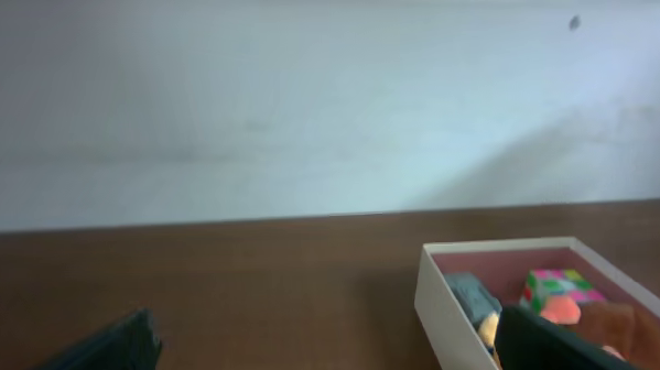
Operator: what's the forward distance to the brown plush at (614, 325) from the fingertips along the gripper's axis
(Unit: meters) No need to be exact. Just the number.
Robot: 0.16
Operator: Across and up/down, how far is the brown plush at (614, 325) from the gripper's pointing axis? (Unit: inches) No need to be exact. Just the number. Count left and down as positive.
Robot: -10, 6
